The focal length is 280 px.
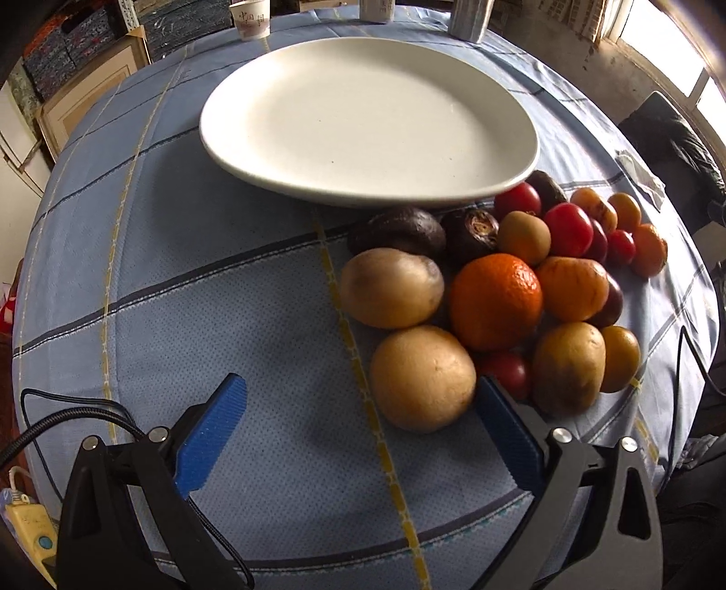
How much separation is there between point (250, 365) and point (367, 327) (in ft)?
0.200

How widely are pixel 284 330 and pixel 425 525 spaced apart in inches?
4.64

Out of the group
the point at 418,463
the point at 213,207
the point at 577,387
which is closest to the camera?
the point at 577,387

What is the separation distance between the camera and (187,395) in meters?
0.119

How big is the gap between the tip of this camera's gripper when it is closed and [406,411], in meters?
0.037

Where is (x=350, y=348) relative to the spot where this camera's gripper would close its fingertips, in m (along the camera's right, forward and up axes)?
(-0.004, 0.001, 0.011)

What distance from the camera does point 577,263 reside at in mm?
96

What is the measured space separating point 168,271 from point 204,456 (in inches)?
4.80

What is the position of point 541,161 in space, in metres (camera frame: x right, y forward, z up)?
(0.168, 0.193, 0.126)

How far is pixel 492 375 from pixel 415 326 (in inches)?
1.52

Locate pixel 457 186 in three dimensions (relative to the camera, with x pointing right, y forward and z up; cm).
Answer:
(6.1, 15.6, 7.0)

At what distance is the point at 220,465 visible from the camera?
0.107 metres

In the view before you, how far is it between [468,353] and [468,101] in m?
0.231

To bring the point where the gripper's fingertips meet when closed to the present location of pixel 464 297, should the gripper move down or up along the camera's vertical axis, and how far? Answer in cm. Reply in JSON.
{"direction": "up", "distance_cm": 3.5}

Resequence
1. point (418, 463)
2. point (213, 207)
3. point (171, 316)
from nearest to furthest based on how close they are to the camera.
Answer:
point (418, 463) < point (171, 316) < point (213, 207)

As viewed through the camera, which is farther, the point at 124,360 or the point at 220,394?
the point at 124,360

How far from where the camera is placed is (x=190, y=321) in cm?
13.4

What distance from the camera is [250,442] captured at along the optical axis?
113 millimetres

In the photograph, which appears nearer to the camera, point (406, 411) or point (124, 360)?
point (406, 411)

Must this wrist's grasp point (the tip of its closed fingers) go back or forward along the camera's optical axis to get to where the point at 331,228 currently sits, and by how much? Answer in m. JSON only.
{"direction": "forward", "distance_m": 0.025}

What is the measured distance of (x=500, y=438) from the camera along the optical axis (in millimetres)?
82

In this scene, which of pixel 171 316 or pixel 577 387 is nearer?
pixel 577 387

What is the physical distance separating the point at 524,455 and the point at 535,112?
0.359m

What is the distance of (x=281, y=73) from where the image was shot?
0.194 meters

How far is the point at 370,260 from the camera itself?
0.110 m

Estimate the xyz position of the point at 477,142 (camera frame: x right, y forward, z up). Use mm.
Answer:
(93, 179, 122)

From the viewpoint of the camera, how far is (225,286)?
141 mm
